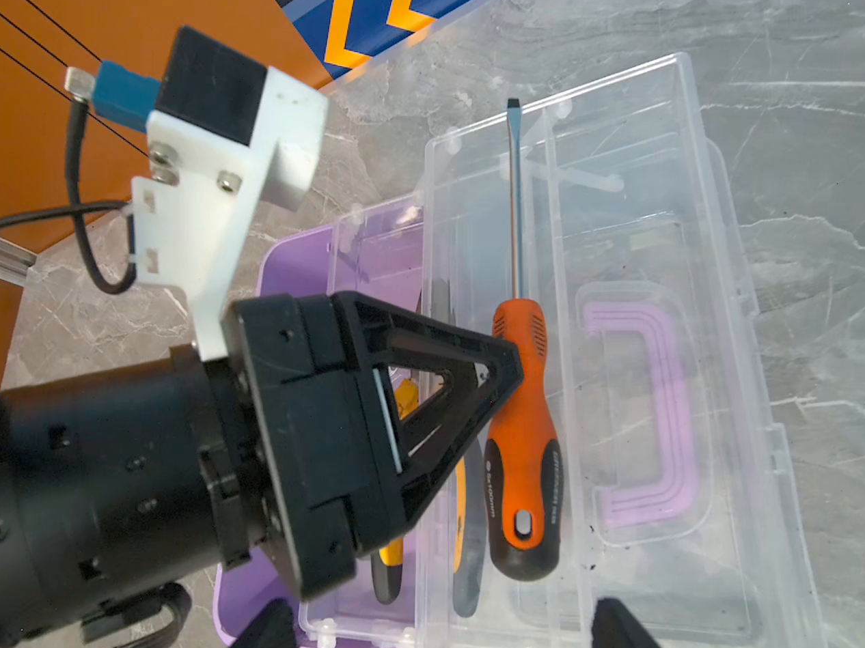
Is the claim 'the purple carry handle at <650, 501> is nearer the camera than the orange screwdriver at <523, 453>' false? yes
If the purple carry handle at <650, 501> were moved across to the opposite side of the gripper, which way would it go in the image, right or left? left
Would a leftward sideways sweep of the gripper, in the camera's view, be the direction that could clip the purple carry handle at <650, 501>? no
